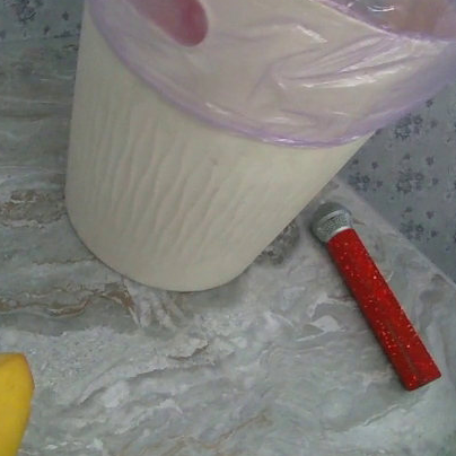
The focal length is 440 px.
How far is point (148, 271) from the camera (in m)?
0.397
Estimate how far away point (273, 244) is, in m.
0.524
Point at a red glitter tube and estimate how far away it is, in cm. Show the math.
Position in the image: (414, 367)
Edge pixels: (322, 206), (424, 384)
Span in the image = sqrt((424 - 322)**2 + (384 - 206)**2) = 205 px
Physical span ~ 22.5 cm
Distance from the camera = focal length * physical span / span in the image = 440 * 22.5 / 205 = 48.3 cm
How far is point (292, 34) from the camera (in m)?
0.215
